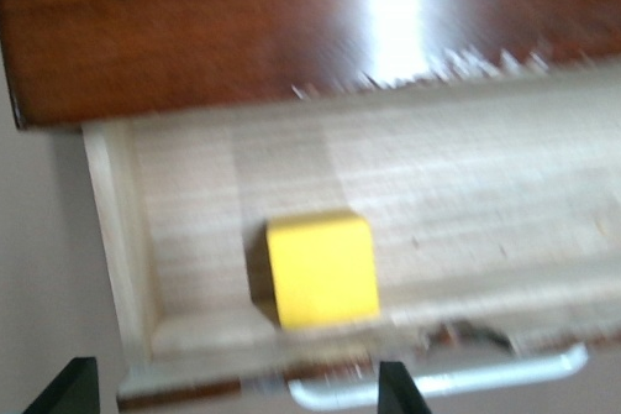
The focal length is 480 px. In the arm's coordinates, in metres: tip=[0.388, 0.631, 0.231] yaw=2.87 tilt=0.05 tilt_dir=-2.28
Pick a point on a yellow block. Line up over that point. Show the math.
Yellow block: at (319, 251)
Where the gripper would land: (250, 286)
Gap right in the picture ≈ 0.036 m
Gap up in the picture ≈ 0.029 m
Picture right, in the arm's axes = (cos(yaw), sin(yaw)) = (cos(2.87), sin(2.87)) = (-0.963, 0.268)
Picture up, in the arm's axes = (-sin(yaw), cos(yaw)) = (-0.268, -0.963)
Move = gap right * picture right + gap up * picture up = 0.036 * (-0.963, 0.268) + 0.029 * (-0.268, -0.963) = (-0.042, -0.018) m
Goal = tip + move = (0.388, 0.631) + (-0.042, -0.018) = (0.346, 0.613) m
Distance to move = sqrt((-0.042)^2 + (-0.018)^2) = 0.046 m
Lined up before the move (within 0.02 m)? 0.046 >= 0.02, so no
